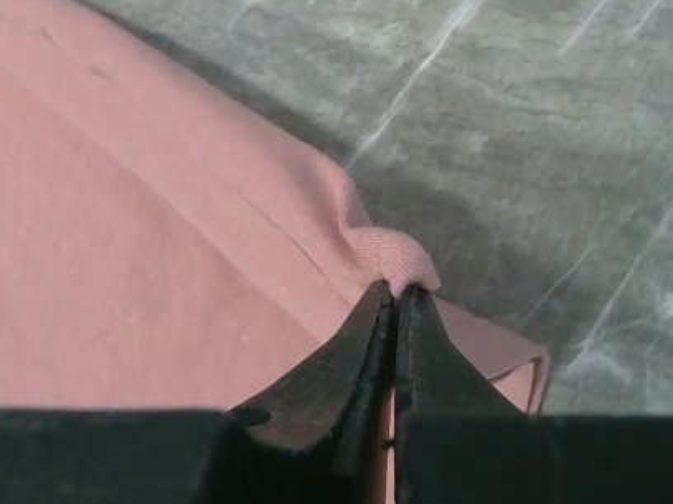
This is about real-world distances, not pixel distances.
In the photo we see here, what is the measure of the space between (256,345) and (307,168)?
8.0 centimetres

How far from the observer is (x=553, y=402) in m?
0.248

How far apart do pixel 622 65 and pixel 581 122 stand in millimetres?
27

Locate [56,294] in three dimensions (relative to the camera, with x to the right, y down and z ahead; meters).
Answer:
(-0.119, 0.018, 0.298)

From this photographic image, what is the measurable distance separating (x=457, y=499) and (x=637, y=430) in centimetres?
1.0

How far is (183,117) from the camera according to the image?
0.265 meters

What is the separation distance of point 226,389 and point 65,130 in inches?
5.17

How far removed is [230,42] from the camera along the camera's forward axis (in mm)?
276

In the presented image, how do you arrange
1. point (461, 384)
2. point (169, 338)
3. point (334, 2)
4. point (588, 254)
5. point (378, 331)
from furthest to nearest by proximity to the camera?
point (169, 338), point (334, 2), point (588, 254), point (378, 331), point (461, 384)

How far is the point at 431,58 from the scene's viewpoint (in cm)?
25.5

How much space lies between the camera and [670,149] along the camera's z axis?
23.3 cm

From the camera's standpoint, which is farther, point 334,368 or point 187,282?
point 187,282

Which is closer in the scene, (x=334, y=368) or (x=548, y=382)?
(x=334, y=368)

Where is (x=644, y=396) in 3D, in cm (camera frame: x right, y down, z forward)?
(11.8, 5.6, 23.9)

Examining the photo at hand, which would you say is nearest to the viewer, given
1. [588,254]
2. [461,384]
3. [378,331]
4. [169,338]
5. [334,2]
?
[461,384]

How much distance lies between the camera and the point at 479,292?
0.833 ft

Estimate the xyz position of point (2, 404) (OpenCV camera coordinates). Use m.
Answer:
(-0.143, 0.066, 0.304)

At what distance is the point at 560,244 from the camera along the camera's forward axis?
0.245m

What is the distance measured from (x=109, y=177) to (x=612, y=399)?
226mm

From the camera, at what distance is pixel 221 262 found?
28.0 centimetres

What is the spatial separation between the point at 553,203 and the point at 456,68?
0.218ft

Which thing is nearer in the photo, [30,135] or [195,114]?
[195,114]

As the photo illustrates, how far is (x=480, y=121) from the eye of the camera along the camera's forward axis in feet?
0.824
